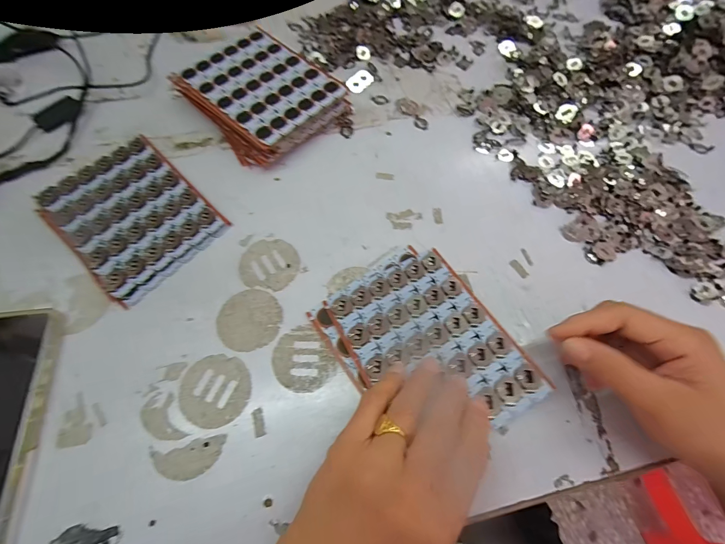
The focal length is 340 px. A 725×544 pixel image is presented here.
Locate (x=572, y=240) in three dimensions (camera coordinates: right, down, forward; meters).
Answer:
(0.204, -0.031, 0.334)

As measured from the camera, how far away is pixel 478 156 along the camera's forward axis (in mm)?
376

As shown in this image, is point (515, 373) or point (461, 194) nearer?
point (515, 373)

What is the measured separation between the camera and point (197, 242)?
1.040 feet

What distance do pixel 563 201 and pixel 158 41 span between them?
53.5 cm

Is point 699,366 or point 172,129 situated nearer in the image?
point 699,366

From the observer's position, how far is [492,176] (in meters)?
0.364

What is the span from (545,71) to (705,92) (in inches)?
7.62

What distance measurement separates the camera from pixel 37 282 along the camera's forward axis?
30.6 centimetres

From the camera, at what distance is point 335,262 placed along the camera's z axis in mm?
321

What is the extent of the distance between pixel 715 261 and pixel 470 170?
0.242m

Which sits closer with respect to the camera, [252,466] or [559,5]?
[252,466]

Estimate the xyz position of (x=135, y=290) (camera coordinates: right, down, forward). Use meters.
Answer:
(-0.197, 0.016, 0.299)

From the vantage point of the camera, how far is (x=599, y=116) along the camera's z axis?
1.340 feet

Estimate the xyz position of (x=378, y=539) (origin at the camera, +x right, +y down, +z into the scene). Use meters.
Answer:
(0.008, 0.133, 0.171)

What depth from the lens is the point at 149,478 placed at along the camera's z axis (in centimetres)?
24.3

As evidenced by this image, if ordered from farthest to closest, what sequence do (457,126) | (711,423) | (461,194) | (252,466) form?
(457,126), (461,194), (252,466), (711,423)

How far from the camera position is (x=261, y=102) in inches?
13.85

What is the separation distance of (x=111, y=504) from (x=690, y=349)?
393 millimetres

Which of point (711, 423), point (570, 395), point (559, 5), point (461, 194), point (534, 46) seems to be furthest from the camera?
point (559, 5)

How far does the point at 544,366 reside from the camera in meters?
0.282

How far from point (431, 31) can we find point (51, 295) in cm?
52.8

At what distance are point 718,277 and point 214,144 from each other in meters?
0.516
